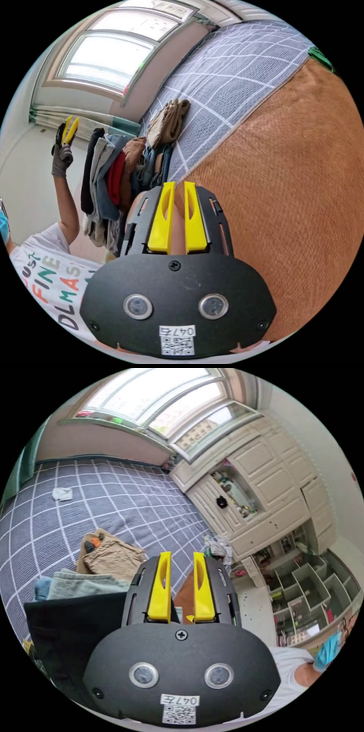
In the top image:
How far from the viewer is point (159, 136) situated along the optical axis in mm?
578

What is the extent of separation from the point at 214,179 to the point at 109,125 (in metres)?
2.066

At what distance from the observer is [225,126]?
1.125 feet

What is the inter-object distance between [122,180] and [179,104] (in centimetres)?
55.1

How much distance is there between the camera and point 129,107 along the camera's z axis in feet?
4.939

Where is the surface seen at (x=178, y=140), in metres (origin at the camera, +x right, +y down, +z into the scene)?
(-0.025, -0.256, 0.570)

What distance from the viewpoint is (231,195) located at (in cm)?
28.5

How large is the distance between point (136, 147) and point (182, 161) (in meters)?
0.276

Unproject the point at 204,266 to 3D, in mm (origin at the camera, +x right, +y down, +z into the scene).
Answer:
(11, 42, 45)

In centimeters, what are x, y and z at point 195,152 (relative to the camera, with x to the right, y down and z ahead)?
(5.5, -13.7, 43.5)

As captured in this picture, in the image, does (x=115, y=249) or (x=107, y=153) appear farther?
(x=115, y=249)

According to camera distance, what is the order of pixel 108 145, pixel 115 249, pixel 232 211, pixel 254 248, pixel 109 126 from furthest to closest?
pixel 109 126 → pixel 115 249 → pixel 108 145 → pixel 232 211 → pixel 254 248

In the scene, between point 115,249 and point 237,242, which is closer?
point 237,242

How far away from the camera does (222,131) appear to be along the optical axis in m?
0.349

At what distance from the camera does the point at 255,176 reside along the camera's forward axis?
0.242 m

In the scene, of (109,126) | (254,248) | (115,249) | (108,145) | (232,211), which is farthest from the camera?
(109,126)

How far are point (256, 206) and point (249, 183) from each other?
0.205 ft

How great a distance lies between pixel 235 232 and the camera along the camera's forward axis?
0.251 meters

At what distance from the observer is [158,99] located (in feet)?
4.271

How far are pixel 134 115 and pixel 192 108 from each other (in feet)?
5.676

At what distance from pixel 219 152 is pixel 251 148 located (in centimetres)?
11.3

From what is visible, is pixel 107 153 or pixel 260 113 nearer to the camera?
pixel 260 113

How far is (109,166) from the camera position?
1.340 ft
